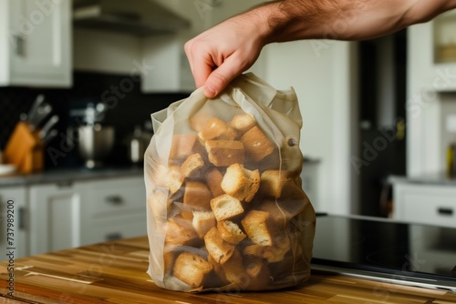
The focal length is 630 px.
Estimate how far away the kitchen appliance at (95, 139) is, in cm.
353.3
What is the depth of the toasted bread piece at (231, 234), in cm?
81.9
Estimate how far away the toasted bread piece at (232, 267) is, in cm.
83.0
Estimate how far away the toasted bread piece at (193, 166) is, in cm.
83.3
